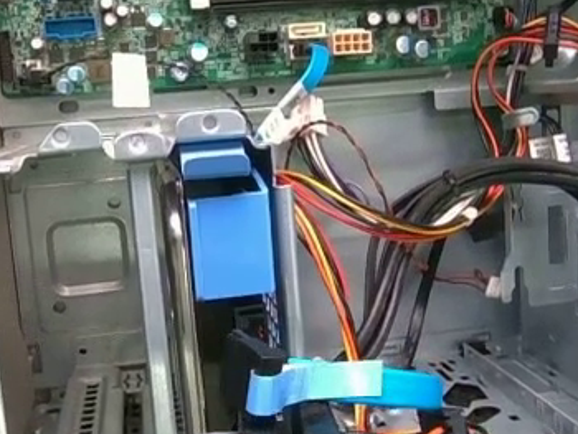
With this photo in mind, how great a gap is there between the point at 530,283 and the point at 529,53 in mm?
110

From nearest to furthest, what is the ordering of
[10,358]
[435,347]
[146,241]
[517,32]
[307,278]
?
[146,241] → [10,358] → [517,32] → [307,278] → [435,347]

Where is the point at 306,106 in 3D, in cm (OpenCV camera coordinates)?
(0.8, -5.4, 31.6)

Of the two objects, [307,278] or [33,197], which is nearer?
[33,197]

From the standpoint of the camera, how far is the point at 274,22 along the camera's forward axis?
0.994 feet

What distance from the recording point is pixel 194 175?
0.16m

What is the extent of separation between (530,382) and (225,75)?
0.690 feet

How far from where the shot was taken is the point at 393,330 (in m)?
0.35

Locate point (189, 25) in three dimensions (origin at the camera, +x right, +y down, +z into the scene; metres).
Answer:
(-0.046, -0.089, 0.294)

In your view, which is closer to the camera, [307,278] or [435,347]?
[307,278]

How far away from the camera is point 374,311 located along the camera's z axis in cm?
27.9

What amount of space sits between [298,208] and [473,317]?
141 mm

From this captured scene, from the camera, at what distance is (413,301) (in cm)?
35.8

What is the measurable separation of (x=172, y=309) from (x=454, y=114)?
8.62 inches

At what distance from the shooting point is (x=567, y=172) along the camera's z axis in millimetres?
266

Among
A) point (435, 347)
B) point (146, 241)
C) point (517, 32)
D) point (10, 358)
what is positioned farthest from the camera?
point (435, 347)

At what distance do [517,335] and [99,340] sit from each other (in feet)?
0.73

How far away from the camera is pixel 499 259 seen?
1.206ft

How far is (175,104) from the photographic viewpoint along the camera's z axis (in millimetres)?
304

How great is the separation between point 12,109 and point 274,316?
0.593 ft

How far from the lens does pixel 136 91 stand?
25.2cm

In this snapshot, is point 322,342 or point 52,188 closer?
point 52,188

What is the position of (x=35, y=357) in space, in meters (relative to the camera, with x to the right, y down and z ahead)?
(-0.124, 0.069, 0.316)
